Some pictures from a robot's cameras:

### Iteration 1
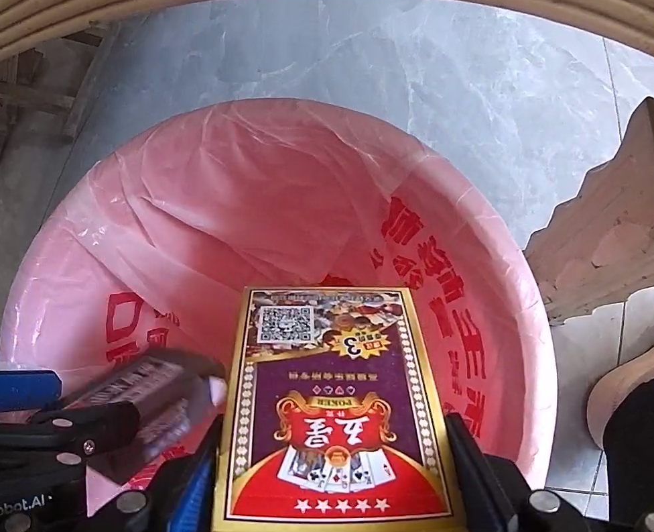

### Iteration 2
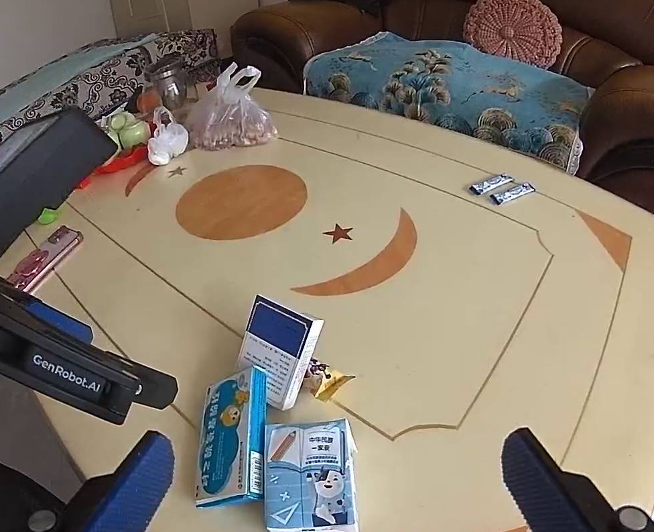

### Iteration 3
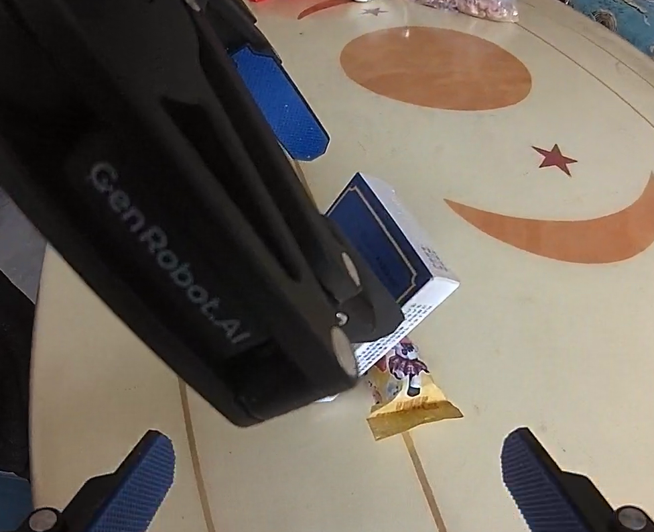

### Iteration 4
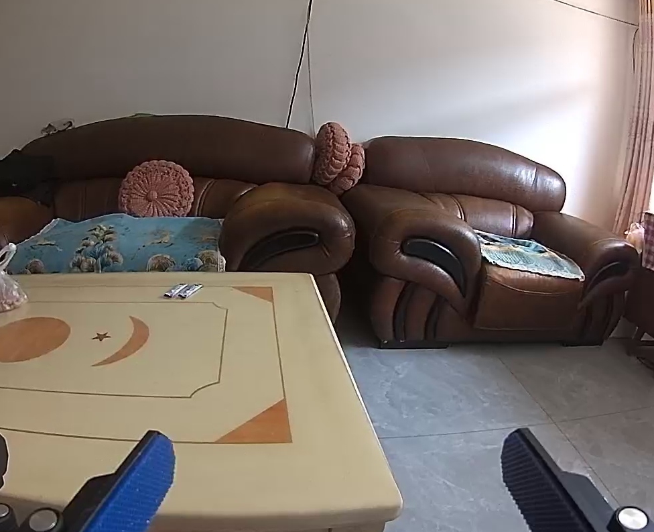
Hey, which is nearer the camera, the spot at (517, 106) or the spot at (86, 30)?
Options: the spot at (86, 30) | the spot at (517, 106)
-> the spot at (86, 30)
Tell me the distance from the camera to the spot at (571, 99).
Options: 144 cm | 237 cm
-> 237 cm
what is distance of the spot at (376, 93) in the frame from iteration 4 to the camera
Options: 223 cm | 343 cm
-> 223 cm
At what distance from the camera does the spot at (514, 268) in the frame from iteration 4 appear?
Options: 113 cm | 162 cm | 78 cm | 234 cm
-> 162 cm
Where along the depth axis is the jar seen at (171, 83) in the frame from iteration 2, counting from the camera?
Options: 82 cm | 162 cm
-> 82 cm
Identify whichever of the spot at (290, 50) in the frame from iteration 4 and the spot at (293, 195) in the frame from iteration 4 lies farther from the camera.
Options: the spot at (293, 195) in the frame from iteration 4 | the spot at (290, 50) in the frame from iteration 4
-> the spot at (290, 50) in the frame from iteration 4
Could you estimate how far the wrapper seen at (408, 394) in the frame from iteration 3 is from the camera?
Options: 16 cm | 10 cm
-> 16 cm
